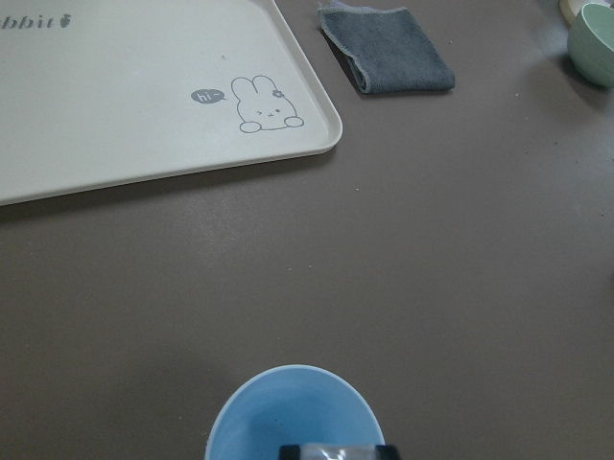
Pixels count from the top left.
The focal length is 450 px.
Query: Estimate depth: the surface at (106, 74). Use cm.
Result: 35.3 cm.
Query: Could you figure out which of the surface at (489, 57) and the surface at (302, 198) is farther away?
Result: The surface at (489, 57).
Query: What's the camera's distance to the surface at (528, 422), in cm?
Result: 31.5 cm.
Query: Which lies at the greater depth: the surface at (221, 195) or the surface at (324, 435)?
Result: The surface at (221, 195).
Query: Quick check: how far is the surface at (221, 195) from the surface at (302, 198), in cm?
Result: 6.4 cm.
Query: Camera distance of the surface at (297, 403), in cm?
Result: 22.0 cm.
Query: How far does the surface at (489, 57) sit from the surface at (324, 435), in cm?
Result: 50.8 cm.
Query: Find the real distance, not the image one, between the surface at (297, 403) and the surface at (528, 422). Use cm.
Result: 19.3 cm.
